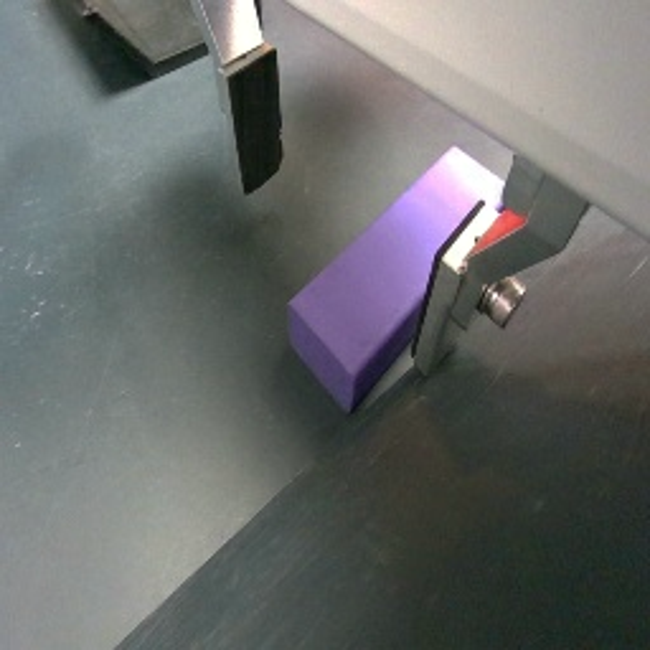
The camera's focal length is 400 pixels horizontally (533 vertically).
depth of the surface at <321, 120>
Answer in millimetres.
221 millimetres
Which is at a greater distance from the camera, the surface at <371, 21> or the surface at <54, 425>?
the surface at <54, 425>
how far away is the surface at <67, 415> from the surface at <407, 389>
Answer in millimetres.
120 millimetres
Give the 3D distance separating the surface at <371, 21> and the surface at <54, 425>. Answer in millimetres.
140 millimetres
